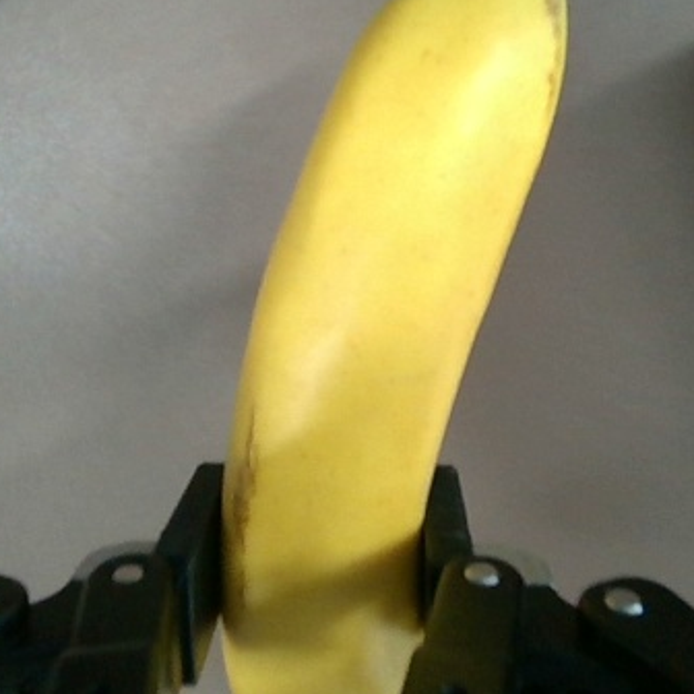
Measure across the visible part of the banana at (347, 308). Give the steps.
Physical size ≈ 3.5 cm
Edge pixels: (262, 287), (472, 341)
Apparent size = sqrt((472 - 262)^2 + (341 - 287)^2) = 217 px
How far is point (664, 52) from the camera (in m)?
0.23
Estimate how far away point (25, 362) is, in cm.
23.8
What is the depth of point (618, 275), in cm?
24.1
